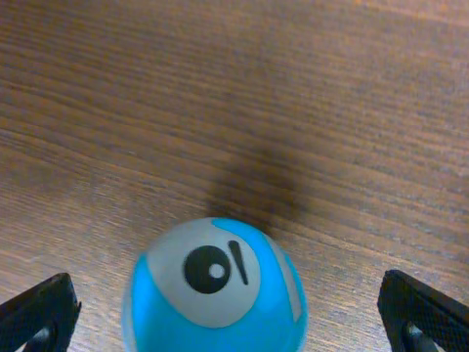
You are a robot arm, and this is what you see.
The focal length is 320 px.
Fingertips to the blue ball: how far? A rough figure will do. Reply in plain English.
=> The distance separating the blue ball from the fingertips is 9 mm.
